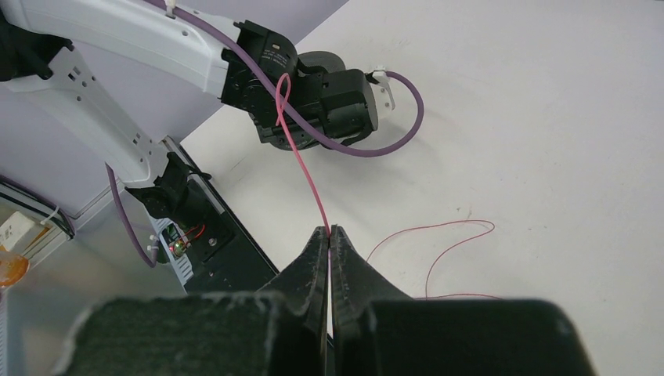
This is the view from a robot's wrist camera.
The point at (5,136) has a depth from the camera of 622 millimetres.
The point at (198,290) has a depth from the camera of 526 millimetres.
The point at (435,70) has a depth from the camera of 599 millimetres.
